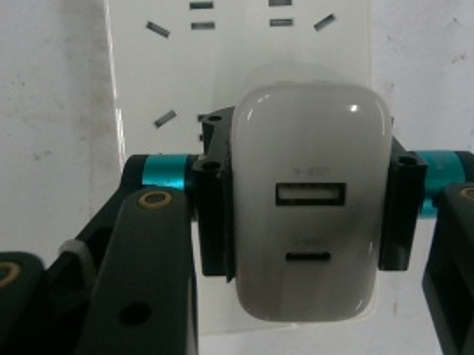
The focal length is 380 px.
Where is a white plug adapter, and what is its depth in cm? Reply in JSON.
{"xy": [311, 139], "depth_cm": 8.2}
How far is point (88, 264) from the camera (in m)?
0.072
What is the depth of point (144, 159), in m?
0.094
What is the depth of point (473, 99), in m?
0.162
